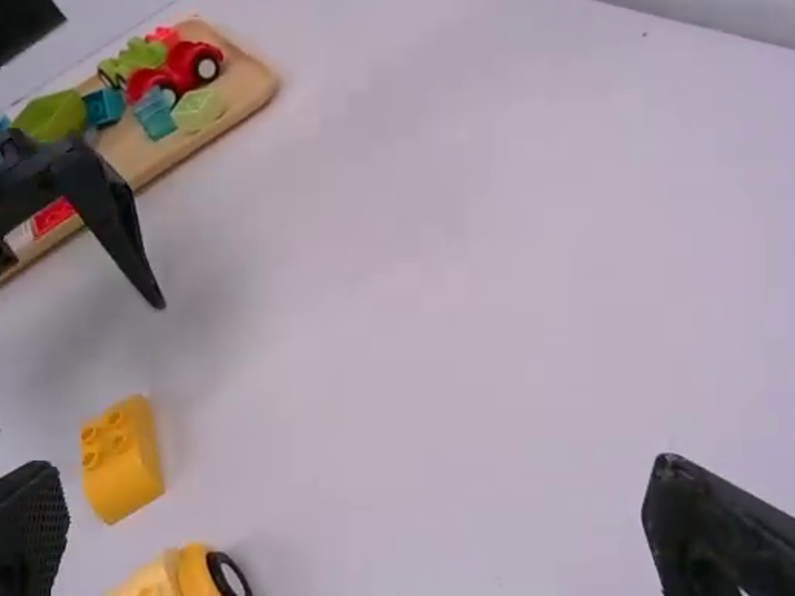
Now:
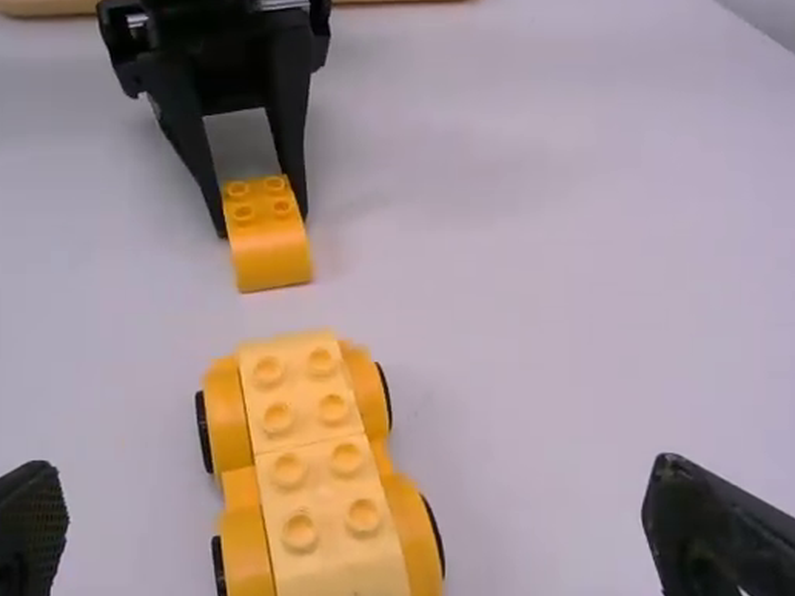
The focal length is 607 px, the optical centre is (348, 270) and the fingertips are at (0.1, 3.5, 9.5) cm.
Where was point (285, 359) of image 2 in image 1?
out of view
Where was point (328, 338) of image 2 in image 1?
[154, 571]
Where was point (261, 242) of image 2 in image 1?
[108, 480]
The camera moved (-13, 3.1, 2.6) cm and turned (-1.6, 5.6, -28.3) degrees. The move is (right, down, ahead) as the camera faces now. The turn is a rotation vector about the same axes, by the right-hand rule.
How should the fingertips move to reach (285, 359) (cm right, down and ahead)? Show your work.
In image 1: out of view, so can't triangulate
Estimated depth ≈ 18.5 cm
Right of the camera = (x − centre x) × depth / focal length = (285 − 348) × 18.5 / 607 = -1.9 cm
Down from the camera = (y − centre y) × depth / focal length = (359 − 270) × 18.5 / 607 = 2.7 cm
Offset = (right, down, depth) − fingertips = (-1.9, 2.7, 18.5) − (0.1, 3.5, 9.5) = (-2.0, -0.8, 9.0) cm
Between the fingers? no
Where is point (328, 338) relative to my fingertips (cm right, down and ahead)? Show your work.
In image 1: (154, 571)
Lens distortion: small
Corrected for the turn = (154, 571) rotated by (1.6, -5.6, 28.3) degrees = (-31, 418)
Disparity in x = -31 − 328 = -359 px
Pixels from centre = -31 − 348 = -379 px
Depth = (focal length × move right − pixels from centre × move ahead) / disparity = (607 × (-13) − (-379) × 2.6) / (-359) = (-7891 − (-985.4)) / (-359) = -6905.6 / (-359) = 19.2 cm
Right of the camera = (x − centre x) × depth / focal length = (328 − 348) × 19.2 / 607 = -0.6 cm
Down from the camera = (y − centre y) × depth / focal length = (338 − 270) × 19.2 / 607 = 2.2 cm
Offset = (right, down, depth) − fingertips = (-0.6, 2.2, 19.2) − (0.1, 3.5, 9.5) = (-0.7, -1.3, 9.7) cm
Between the fingers? no
